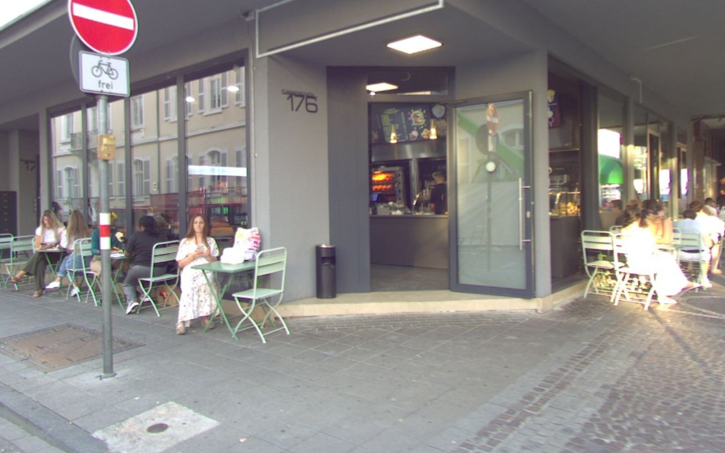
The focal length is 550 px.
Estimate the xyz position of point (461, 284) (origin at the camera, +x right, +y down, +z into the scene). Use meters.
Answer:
(1.21, 0.70, 6.92)

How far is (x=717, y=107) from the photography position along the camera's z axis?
46.3 feet

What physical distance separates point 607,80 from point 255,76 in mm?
5648

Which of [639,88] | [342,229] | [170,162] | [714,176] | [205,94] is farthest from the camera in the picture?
[205,94]

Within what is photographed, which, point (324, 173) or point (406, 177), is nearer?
point (324, 173)

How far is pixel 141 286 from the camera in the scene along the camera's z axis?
283 inches

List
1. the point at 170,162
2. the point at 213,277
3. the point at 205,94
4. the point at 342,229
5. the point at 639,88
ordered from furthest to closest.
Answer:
the point at 205,94, the point at 170,162, the point at 639,88, the point at 342,229, the point at 213,277

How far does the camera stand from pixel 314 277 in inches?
258

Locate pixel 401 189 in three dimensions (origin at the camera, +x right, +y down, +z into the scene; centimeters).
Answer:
(86, -81, 1210)

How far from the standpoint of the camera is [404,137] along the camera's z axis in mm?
11483

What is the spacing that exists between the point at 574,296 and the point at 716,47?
14.5 ft

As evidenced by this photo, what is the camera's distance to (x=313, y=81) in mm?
6496

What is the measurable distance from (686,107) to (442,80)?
904cm

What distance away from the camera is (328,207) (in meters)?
6.76

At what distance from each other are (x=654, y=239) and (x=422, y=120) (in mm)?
5394

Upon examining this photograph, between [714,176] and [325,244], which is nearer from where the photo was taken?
[325,244]

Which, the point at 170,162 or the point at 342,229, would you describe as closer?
the point at 342,229

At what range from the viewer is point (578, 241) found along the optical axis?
8.91 meters

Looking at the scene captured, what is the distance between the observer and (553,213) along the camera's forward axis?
666 centimetres

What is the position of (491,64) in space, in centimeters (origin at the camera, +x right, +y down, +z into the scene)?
(156, -191, 670)

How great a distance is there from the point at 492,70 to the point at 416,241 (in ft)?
12.0

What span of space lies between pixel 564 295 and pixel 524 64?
9.45 ft

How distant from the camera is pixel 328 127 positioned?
6702mm
